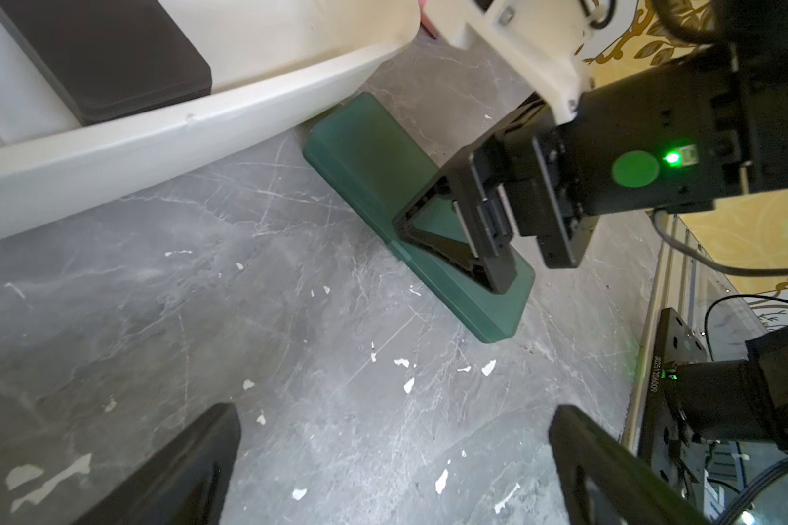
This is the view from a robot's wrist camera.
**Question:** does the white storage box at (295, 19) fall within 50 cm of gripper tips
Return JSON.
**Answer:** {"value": true}

